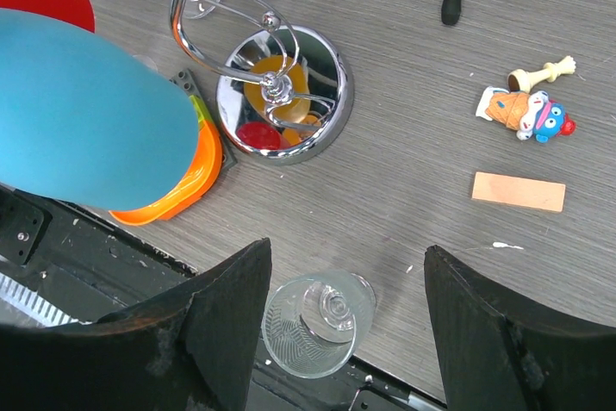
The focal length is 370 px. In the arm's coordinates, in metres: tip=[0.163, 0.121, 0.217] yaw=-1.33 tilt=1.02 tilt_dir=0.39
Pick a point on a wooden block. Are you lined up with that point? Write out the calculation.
Wooden block: at (498, 189)
Where the gripper would land if lowered straight down: (398, 252)
Error right in the picture ≈ 0.089 m
Error up in the picture ≈ 0.055 m
Picture right, in the arm's axes = (cos(yaw), sin(yaw)) = (cos(-1.33), sin(-1.33)) = (0.238, -0.971)
Picture up, in the arm's axes = (-sin(yaw), cos(yaw)) = (0.971, 0.238)
Move = error right × picture right + error up × picture up = 0.089 × (0.238, -0.971) + 0.055 × (0.971, 0.238) = (0.075, -0.073) m
Goal = tip + move = (0.163, 0.121) + (0.075, -0.073) = (0.238, 0.048) m
Distance to move = √(0.075² + (-0.073)²) = 0.105 m
Lined up (within 0.02 m)? 0.105 ≥ 0.02, so no
